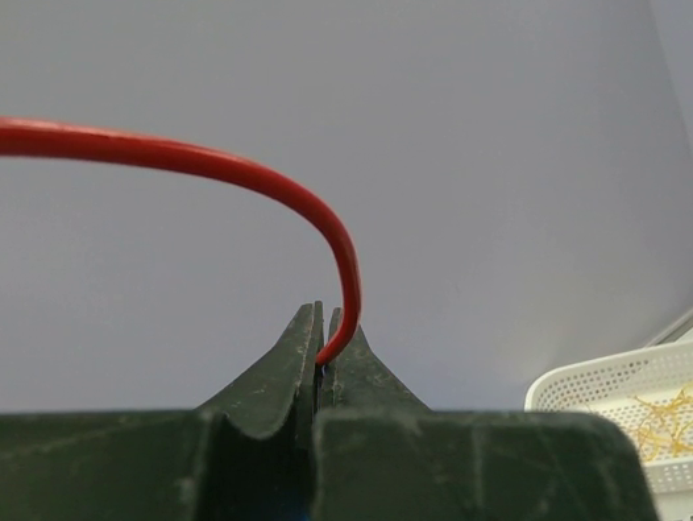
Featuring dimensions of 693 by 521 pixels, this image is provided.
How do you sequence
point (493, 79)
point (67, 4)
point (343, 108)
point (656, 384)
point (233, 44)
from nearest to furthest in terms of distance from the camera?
point (67, 4) → point (233, 44) → point (343, 108) → point (493, 79) → point (656, 384)

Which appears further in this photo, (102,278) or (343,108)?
(343,108)

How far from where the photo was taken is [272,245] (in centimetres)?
70.5

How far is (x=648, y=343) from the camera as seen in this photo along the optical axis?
0.998 metres

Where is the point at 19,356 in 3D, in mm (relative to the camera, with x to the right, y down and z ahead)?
(-401, 118, 627)

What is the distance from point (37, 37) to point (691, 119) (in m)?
1.029

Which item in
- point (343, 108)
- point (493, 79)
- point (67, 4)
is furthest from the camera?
point (493, 79)

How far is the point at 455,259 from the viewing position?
0.822m

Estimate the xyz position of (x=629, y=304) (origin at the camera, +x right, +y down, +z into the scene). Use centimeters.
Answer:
(53.6, 8.2, 96.8)

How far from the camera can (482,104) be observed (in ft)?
2.576

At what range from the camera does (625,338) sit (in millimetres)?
981

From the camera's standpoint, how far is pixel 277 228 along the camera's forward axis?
703mm

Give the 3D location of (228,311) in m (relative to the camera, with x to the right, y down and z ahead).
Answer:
(-0.160, 0.070, 0.702)

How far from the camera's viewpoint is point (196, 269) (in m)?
0.676

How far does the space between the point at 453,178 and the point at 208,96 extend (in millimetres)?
377

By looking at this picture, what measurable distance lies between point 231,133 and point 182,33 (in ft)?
0.425

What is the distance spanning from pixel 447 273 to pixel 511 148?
225mm

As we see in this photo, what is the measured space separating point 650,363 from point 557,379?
15.0 cm

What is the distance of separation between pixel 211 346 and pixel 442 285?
365 mm

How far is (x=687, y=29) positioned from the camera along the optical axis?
84.2 centimetres

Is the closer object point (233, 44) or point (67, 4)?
point (67, 4)

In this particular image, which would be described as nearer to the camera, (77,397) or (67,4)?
(67,4)

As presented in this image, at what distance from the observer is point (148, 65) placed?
614 millimetres
